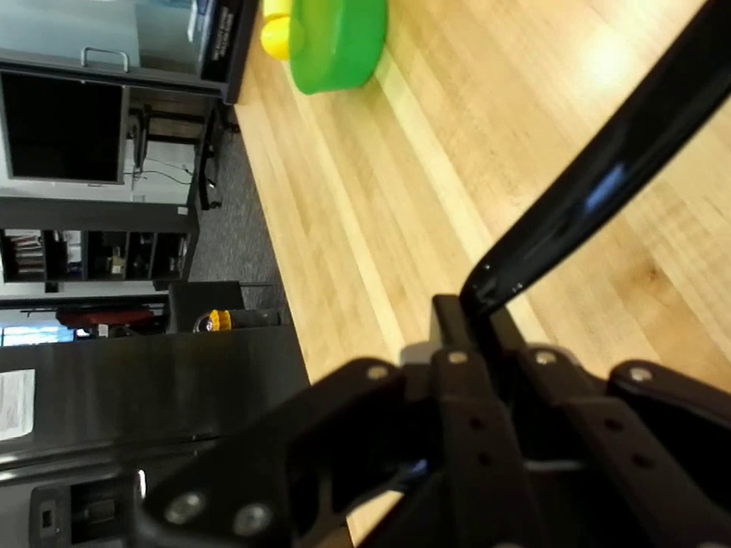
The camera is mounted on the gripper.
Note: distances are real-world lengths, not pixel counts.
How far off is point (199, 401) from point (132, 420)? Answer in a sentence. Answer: A string stretched from point (132, 420) to point (199, 401) would measure 28 cm.
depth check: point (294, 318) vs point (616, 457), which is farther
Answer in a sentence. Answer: Between point (294, 318) and point (616, 457), the one lying at greater depth is point (294, 318).
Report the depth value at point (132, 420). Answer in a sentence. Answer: The photo places point (132, 420) at a depth of 233 cm.
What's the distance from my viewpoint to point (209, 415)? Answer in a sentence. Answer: Point (209, 415) has a depth from the camera of 247 cm.
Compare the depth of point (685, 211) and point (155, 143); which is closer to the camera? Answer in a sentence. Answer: Weighing point (685, 211) against point (155, 143) for camera distance, the nearer is point (685, 211).
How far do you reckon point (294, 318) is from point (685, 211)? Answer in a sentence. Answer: The straight-line distance between point (294, 318) and point (685, 211) is 49 cm.
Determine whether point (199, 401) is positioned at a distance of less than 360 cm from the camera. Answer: Yes.
